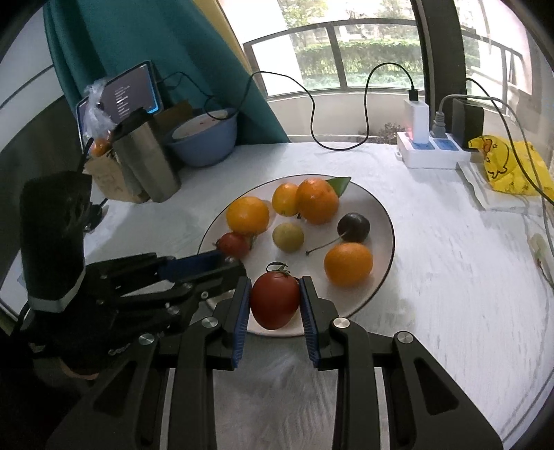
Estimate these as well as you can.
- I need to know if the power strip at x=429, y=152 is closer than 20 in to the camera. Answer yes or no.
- Yes
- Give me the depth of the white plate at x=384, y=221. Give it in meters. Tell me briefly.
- The white plate at x=384, y=221 sits 0.16 m from the camera.
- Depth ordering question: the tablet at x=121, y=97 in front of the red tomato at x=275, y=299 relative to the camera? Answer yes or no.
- No
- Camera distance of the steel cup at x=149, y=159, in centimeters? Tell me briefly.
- In this image, the depth of the steel cup at x=149, y=159 is roughly 30 cm.
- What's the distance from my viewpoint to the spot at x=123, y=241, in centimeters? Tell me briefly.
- Measured from the camera, the spot at x=123, y=241 is 31 cm away.
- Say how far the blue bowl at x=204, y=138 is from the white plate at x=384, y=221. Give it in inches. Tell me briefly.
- From the blue bowl at x=204, y=138 to the white plate at x=384, y=221 it is 12 in.
